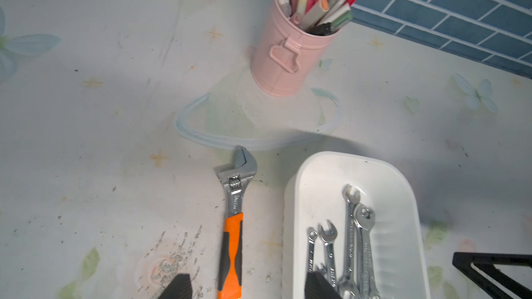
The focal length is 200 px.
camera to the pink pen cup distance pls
254 mm

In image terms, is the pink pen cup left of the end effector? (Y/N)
N

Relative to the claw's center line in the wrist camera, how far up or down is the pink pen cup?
82 mm up

